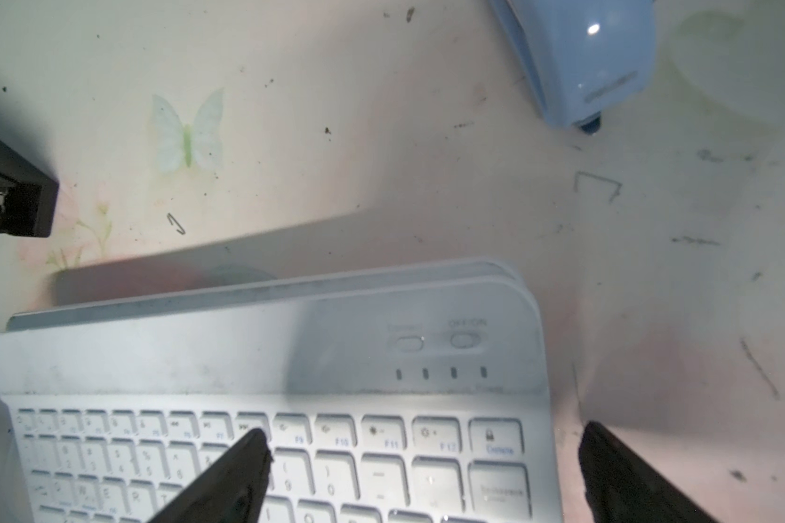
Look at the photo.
Compared with the fingertips, the small blue stapler at 583,44 sits off to the side by 3.5 centimeters right.
The forward distance from the fingertips along the gripper's axis to the small blue stapler at 583,44 is 1.7 centimeters.
